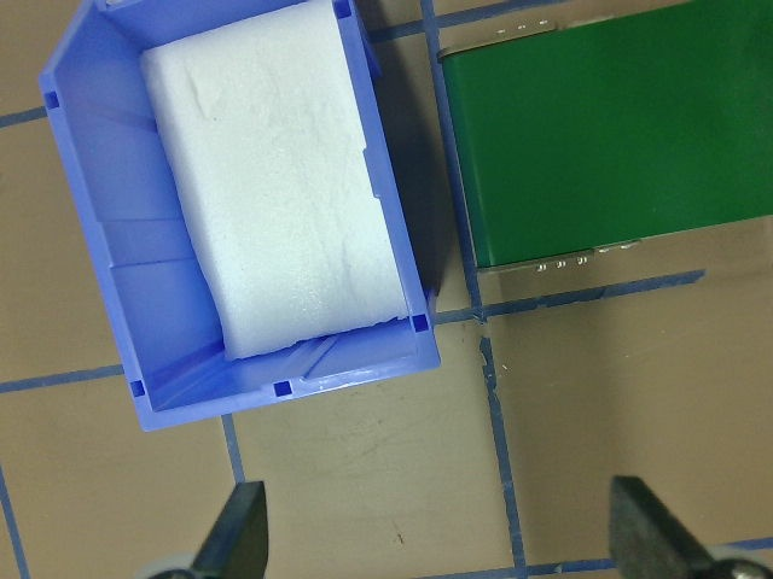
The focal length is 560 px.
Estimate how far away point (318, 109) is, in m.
0.44
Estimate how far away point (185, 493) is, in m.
0.52
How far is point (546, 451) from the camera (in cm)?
48.4
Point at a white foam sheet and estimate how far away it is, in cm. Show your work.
Location: (254, 93)
Edges: (233, 23), (317, 336)
Apparent size = √((317 - 233)² + (336 - 23)²) = 324 px
Actual size ≈ 25.3 cm
Distance from the camera = focal length × actual size / apparent size = 560 × 25.3 / 324 = 43.7 cm
